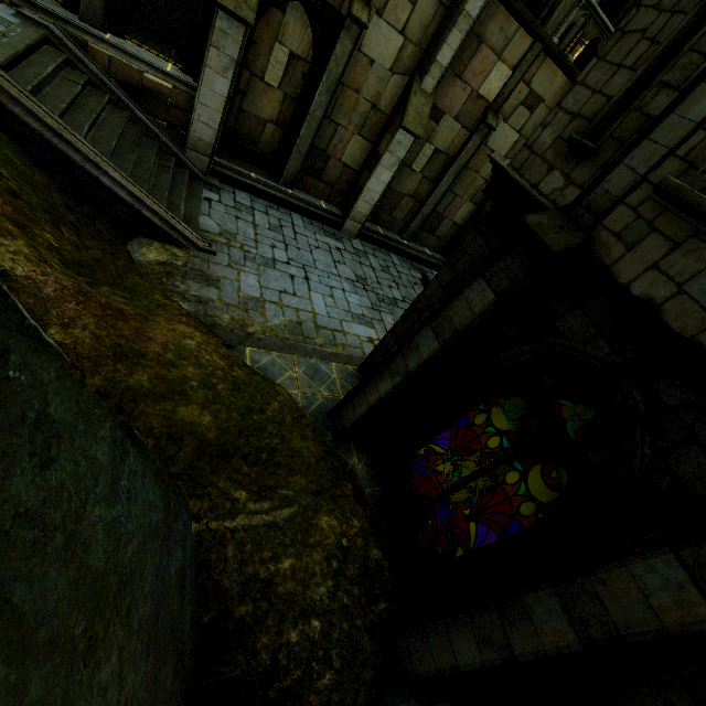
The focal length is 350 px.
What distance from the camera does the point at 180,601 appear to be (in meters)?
3.06

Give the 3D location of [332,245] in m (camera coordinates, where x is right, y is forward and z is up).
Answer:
(-0.78, 13.58, 4.14)

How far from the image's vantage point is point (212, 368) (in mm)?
6250

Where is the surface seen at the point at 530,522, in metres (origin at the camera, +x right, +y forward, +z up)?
(4.36, 8.70, -4.17)

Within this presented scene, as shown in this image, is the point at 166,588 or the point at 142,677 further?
the point at 166,588

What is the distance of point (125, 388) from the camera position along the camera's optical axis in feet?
16.3

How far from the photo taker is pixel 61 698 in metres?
1.34

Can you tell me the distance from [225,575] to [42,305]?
4.33 metres

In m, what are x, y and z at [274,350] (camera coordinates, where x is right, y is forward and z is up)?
(-1.85, 8.27, 0.06)

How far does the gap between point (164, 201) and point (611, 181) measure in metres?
9.49

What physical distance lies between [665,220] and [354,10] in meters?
10.9

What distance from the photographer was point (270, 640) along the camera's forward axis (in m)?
4.20

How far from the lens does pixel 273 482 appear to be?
546 cm

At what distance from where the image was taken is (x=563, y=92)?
44.0ft

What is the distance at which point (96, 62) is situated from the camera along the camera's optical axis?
921 cm

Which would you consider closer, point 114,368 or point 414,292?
point 114,368

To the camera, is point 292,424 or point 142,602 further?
point 292,424

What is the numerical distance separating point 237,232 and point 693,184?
10.2 meters

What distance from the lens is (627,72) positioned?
4.48m

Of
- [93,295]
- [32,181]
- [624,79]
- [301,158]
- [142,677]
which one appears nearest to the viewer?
[142,677]

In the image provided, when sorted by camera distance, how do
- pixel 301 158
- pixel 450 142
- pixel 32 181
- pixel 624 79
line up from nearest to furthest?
pixel 624 79, pixel 32 181, pixel 301 158, pixel 450 142

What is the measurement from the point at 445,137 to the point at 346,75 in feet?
14.5

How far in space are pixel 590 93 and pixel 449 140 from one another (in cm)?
1019
